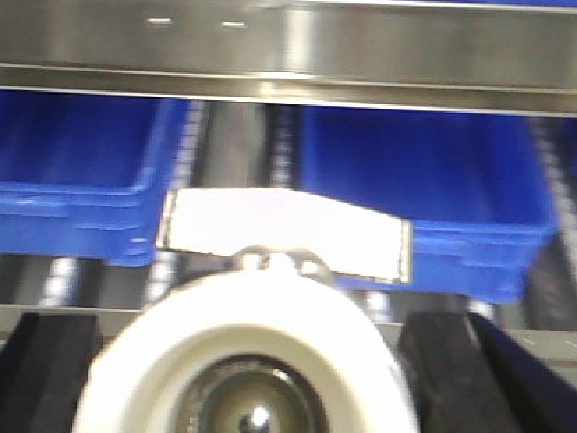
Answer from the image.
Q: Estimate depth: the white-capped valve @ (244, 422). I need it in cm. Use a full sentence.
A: The z-distance from the camera to the white-capped valve @ (244, 422) is 11 cm.
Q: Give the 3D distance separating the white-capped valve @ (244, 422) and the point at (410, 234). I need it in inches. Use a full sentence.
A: The Euclidean distance from the white-capped valve @ (244, 422) to the point at (410, 234) measures 4 in.
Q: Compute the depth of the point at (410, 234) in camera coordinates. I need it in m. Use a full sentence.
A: In this image, the depth of the point at (410, 234) is roughly 0.19 m.
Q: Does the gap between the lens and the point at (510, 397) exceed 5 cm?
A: yes
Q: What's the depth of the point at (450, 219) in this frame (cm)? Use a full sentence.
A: The camera sees the point at (450, 219) at a depth of 112 cm.
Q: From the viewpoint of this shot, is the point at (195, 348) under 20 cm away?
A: yes
